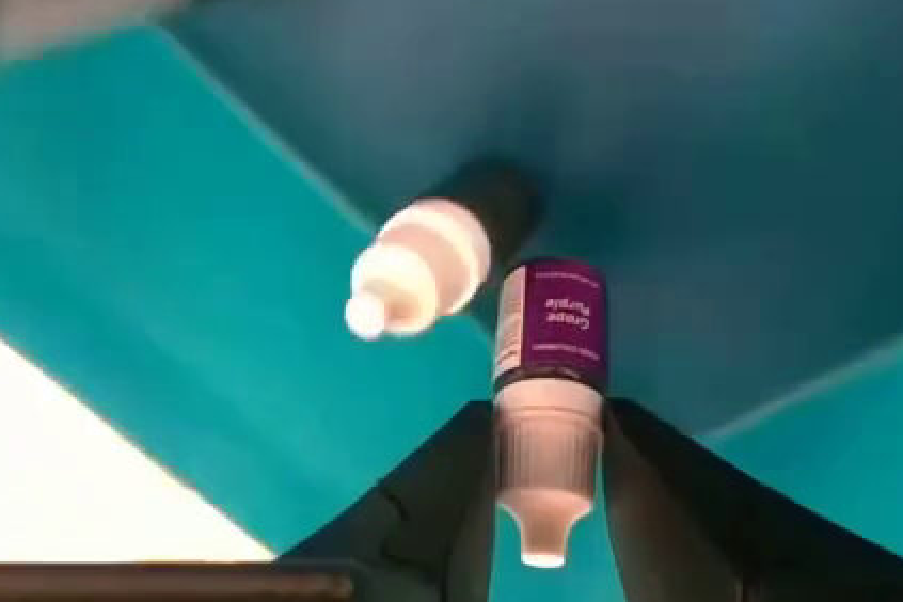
(1) Does the ray from the fingers go within 0.0071 meters of the purple-labelled bottle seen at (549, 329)? Return a boolean.
Solution: false
(2) Depth to the cap, please. I need it in m. No need to be exact.
Solution: about 0.10 meters
